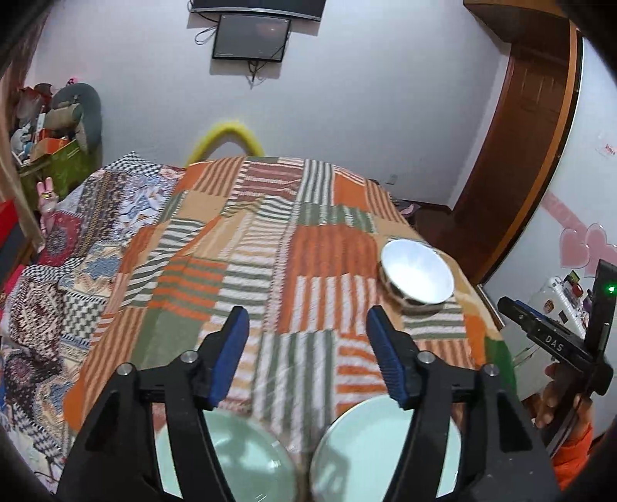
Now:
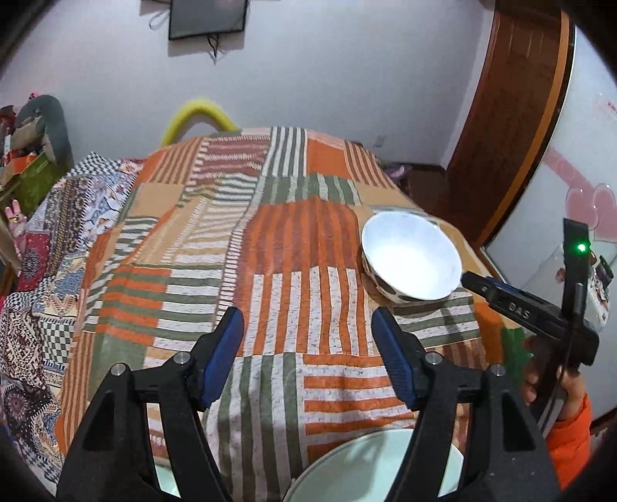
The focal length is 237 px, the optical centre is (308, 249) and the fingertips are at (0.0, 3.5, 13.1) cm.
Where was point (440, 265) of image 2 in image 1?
[439, 283]
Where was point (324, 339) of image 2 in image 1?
[352, 323]
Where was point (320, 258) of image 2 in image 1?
[349, 268]
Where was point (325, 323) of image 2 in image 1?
[353, 312]
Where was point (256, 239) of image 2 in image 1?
[298, 250]
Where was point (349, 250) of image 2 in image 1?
[370, 266]
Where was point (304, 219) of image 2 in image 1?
[335, 239]
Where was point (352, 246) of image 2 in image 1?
[372, 263]
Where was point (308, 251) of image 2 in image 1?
[340, 263]
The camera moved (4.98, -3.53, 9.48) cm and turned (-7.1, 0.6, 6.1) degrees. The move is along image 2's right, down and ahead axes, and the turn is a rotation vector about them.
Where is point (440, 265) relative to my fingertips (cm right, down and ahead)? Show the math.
In image 1: (439, 283)
Lens distortion: large, but it has little effect on this depth
Without the rotation = (439, 283) rotated by (7.1, -0.6, -6.1) degrees = (436, 240)
Shift in y = 240 - 265 = -25 px
Pixels from centre = 240 - 249 = -9 px
Depth = (focal length * move down - pixels from centre * move ahead) / shift = (237 * (-3.53) - (-9) * 9.48) / (-25) = (-836.61 - (-85.32)) / (-25) = -751.29 / (-25) = 30.1 cm
Right of the camera ≈ 18.8 cm
Down from the camera ≈ 2.2 cm
From the fingertips = (right, down, depth) - fingertips = (18.8, 2.2, 30.1) - (0.0, 3.5, 13.1) = (18.8, -1.3, 17.0) cm
Between the fingers? no
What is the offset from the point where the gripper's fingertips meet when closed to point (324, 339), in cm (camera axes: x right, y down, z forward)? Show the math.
In image 1: (352, 323)
Lens distortion: small
Without the rotation = (352, 323) rotated by (7.1, -0.6, -6.1) degrees = (354, 287)
Shift in y = 287 - 339 = -52 px
Pixels from centre = 287 - 249 = 38 px
Depth = (focal length * move down - pixels from centre * move ahead) / shift = (237 * (-3.53) - 38 * 9.48) / (-52) = (-836.61 - 360.24) / (-52) = -1196.85 / (-52) = 23.0 cm
Right of the camera ≈ 1.6 cm
Down from the camera ≈ 9.2 cm
From the fingertips = (right, down, depth) - fingertips = (1.6, 9.2, 23.0) - (0.0, 3.5, 13.1) = (1.6, 5.7, 9.9) cm
Between the fingers? no
